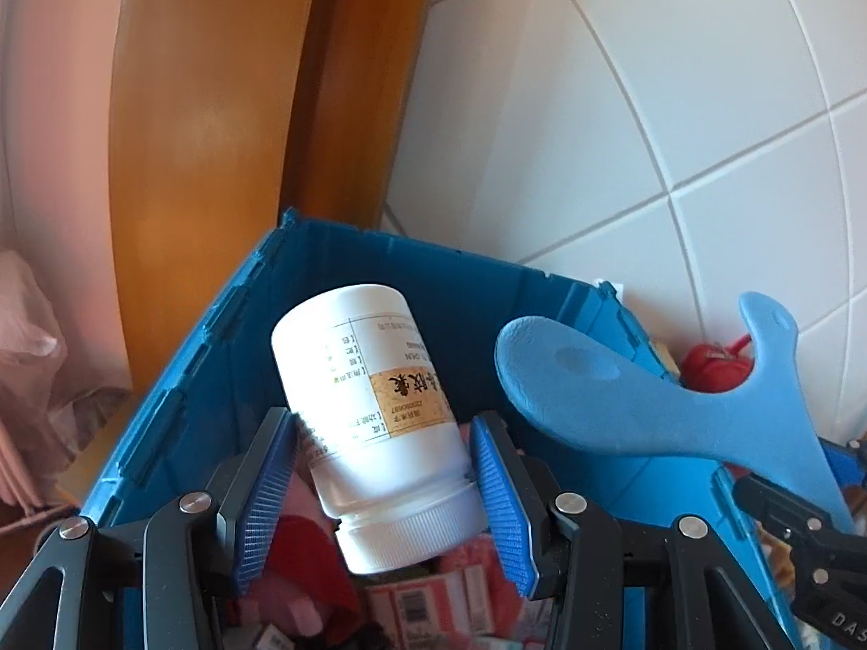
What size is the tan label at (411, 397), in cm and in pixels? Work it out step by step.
Real size ≈ 1.7 cm
Edge pixels: (402, 366), (420, 428)
Apparent size = √((420 − 402)² + (428 − 366)²) = 65 px
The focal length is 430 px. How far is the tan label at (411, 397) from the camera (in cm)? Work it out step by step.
Depth = focal length × real size ÷ apparent size = 430 × 1.7 ÷ 65 = 11.2 cm
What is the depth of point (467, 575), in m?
0.338
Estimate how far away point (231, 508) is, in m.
0.072
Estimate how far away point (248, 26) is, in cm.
41.1
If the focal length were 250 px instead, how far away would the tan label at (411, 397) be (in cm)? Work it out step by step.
Depth = focal length × real size ÷ apparent size = 250 × 1.7 ÷ 65 = 6.5 cm
